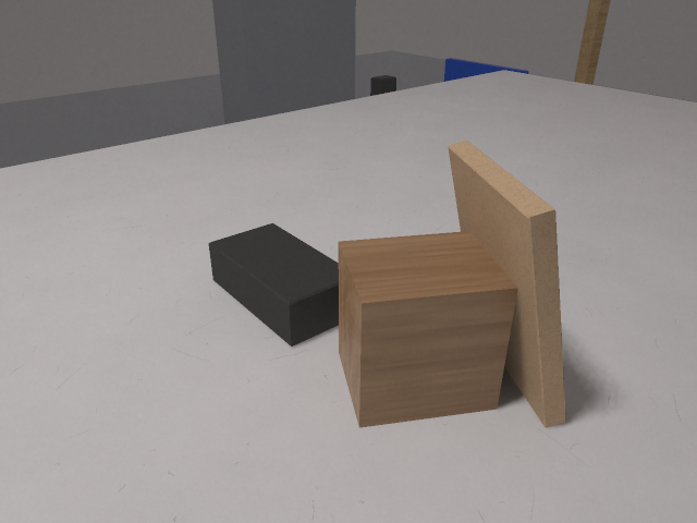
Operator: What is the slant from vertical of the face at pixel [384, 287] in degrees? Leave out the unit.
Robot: 90
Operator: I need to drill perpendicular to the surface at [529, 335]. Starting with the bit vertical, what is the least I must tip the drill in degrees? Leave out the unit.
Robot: 76
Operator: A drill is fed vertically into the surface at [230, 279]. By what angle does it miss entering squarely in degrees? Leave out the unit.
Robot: 90
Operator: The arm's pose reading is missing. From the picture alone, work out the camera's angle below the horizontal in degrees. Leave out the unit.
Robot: 29
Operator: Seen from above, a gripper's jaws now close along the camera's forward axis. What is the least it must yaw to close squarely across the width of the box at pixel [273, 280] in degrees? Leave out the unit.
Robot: 51
